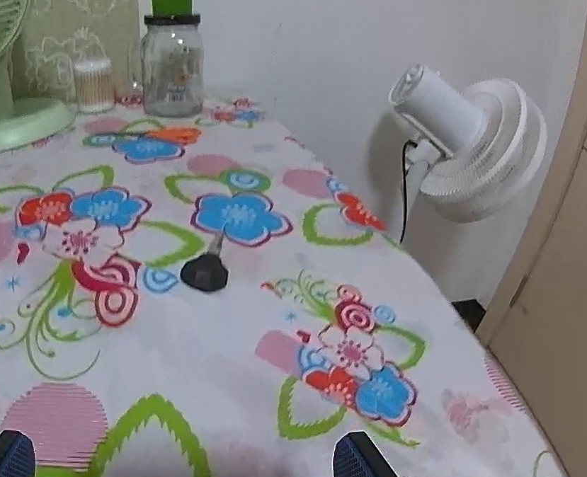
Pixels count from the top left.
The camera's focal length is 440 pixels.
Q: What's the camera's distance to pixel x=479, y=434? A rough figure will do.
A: 0.21 metres
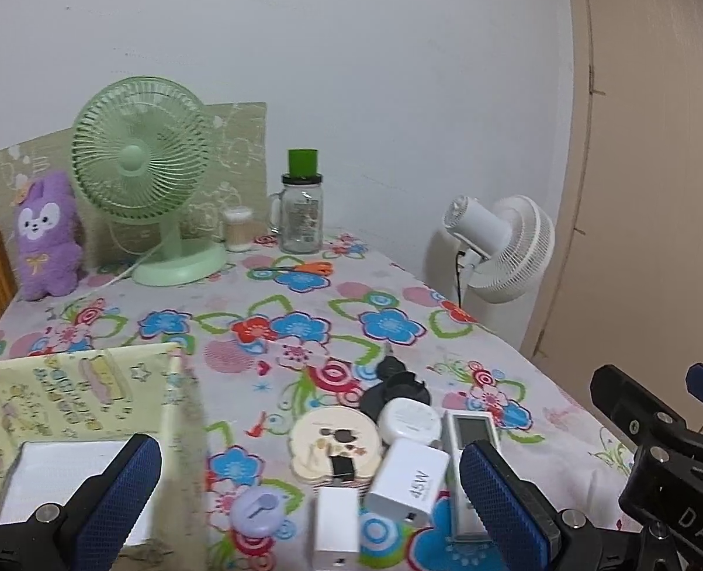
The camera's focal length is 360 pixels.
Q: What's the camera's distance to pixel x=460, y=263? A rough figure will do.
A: 0.84 metres
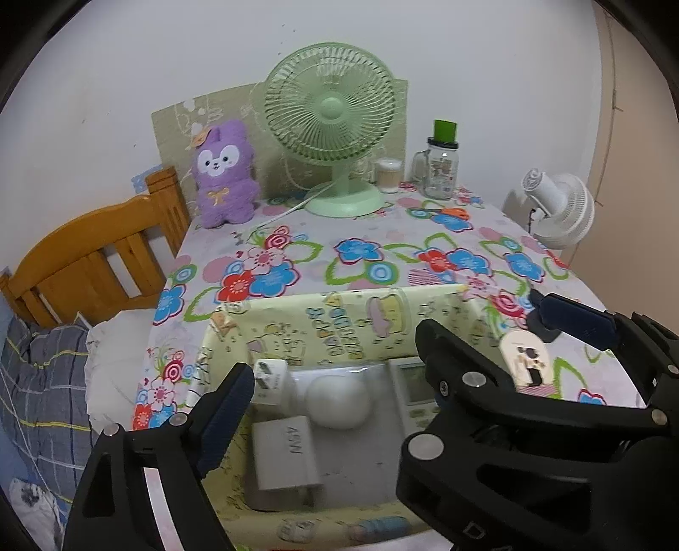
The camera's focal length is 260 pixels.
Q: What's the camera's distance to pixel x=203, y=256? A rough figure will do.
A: 0.40 metres
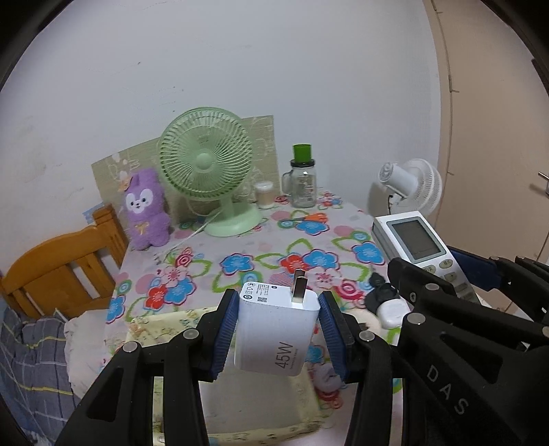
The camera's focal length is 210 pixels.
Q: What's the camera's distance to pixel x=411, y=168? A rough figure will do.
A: 0.73 metres
